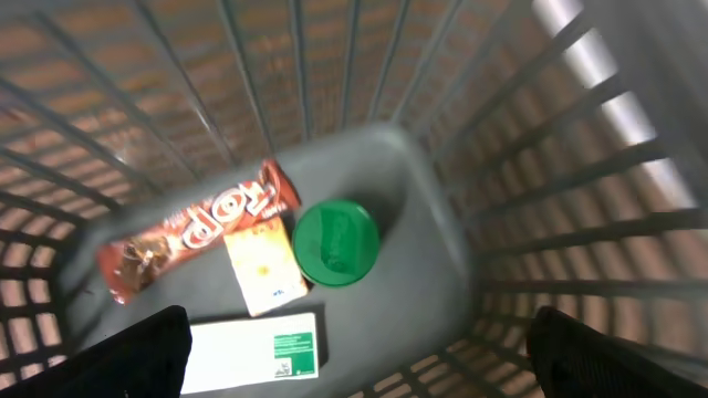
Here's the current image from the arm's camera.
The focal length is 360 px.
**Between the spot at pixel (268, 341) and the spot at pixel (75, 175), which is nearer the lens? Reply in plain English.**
The spot at pixel (75, 175) is the nearer one.

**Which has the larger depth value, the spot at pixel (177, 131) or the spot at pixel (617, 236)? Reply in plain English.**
The spot at pixel (177, 131), it's more distant.

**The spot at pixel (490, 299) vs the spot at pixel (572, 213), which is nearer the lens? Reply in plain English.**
The spot at pixel (572, 213) is closer to the camera.

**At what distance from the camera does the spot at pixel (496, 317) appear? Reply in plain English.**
It's 13 inches away.

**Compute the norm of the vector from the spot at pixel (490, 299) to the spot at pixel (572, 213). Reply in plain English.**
Best guess: 5 inches.

